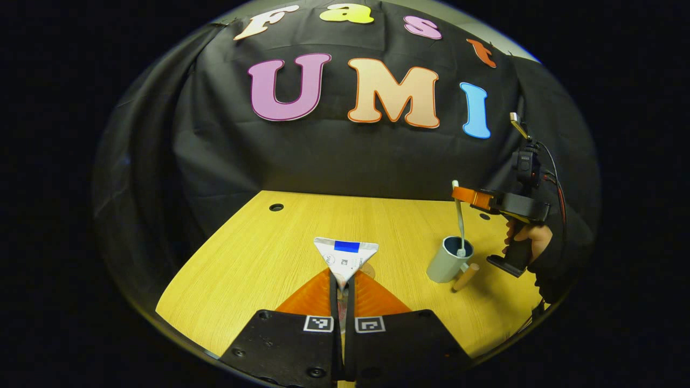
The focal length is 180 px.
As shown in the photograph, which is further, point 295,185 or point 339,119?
point 295,185

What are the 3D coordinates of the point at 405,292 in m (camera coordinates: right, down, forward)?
(0.117, 0.207, 0.269)

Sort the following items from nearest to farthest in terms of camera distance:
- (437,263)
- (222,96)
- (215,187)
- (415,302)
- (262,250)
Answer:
(415,302)
(437,263)
(262,250)
(222,96)
(215,187)

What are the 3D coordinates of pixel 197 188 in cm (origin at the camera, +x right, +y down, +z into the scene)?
(-64.2, -4.7, 55.0)

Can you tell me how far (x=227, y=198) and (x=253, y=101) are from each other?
0.461 metres

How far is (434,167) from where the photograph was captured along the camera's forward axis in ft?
1.967

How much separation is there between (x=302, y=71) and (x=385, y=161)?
1.567 ft

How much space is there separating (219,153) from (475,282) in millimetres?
950

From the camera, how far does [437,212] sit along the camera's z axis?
58.2cm

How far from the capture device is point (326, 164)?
621 millimetres

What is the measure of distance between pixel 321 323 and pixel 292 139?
61.4 centimetres

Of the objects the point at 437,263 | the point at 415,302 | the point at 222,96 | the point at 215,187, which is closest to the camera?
the point at 415,302

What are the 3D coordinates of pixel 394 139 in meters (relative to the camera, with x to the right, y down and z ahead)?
(0.176, -0.231, 0.558)

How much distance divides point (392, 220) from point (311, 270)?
31.4 centimetres

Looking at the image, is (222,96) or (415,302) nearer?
(415,302)

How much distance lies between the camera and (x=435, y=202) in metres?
0.660

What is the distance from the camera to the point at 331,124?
0.537 m

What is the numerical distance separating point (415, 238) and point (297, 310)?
43.4cm

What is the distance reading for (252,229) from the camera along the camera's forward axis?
1.461ft

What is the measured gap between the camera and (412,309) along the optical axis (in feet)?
0.747

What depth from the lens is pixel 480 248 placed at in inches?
14.79

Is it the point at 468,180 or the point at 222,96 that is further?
the point at 468,180

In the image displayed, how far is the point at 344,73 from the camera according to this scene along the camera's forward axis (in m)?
0.432
